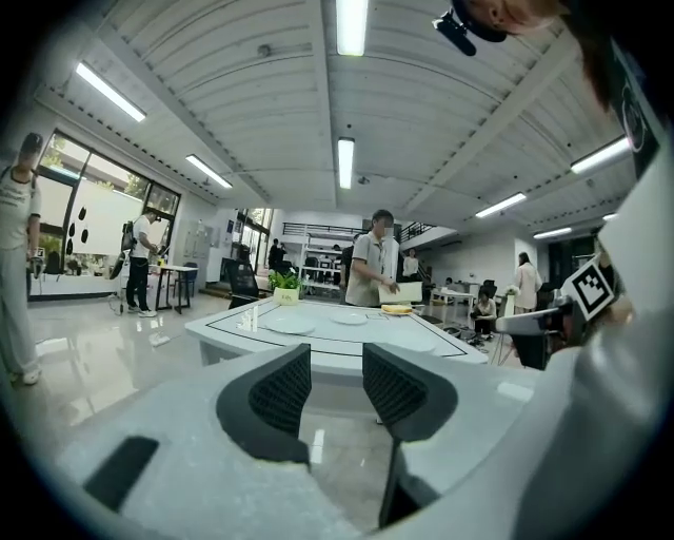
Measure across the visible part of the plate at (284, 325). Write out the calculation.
Actual span ≈ 14.7 cm
Edge pixels: (265, 325), (314, 325)
Apparent span = 314 - 265 = 49 px
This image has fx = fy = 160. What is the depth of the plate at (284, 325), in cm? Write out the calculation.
Depth = focal length · actual span / apparent span = 160 · 14.7 / 49 = 48.0 cm
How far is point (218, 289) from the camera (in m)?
3.809
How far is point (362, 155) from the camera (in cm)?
227.0
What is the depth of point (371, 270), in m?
1.246
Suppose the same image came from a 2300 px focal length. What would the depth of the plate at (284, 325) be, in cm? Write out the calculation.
Depth = focal length · actual span / apparent span = 2300 · 14.7 / 49 = 690.0 cm
